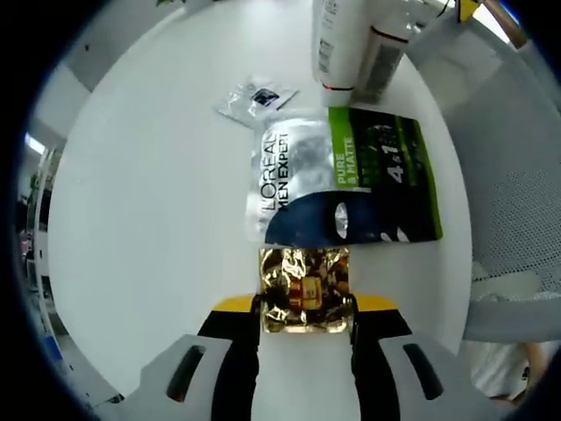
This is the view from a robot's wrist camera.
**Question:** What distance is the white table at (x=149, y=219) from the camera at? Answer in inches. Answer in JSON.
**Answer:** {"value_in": 5.3}

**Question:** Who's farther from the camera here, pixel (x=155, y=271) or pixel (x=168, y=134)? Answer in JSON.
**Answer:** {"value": "pixel (x=168, y=134)"}

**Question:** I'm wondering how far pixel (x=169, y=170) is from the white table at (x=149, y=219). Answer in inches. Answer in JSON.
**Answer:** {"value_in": 2.0}

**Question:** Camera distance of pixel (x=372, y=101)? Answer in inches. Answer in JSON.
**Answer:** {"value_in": 5.8}

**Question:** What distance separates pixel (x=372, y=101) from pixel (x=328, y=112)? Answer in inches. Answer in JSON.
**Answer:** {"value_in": 2.1}

